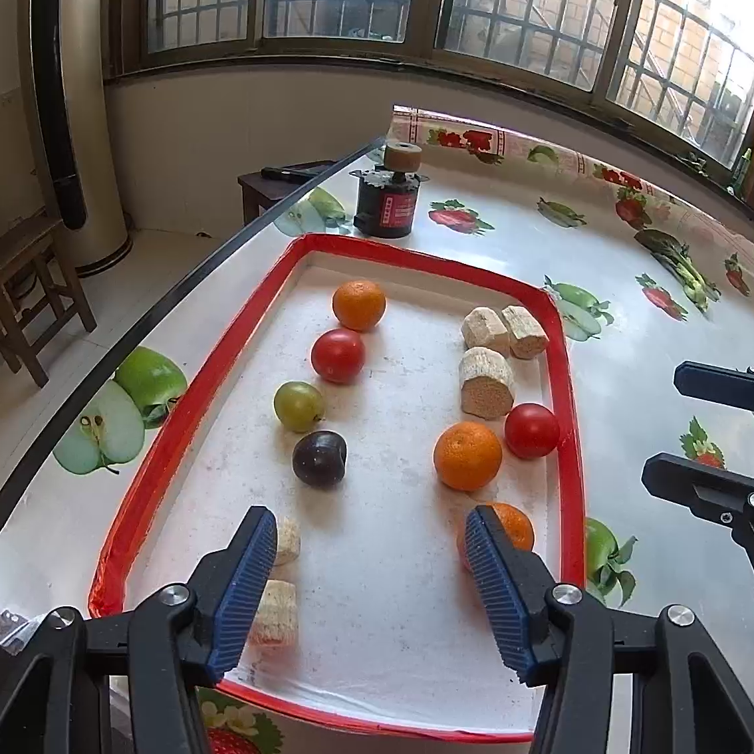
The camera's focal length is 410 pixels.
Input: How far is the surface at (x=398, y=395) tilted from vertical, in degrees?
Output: 89 deg
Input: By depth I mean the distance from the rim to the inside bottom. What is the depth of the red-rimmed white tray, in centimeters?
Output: 2.5 cm
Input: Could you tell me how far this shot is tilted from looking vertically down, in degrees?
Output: 43 deg
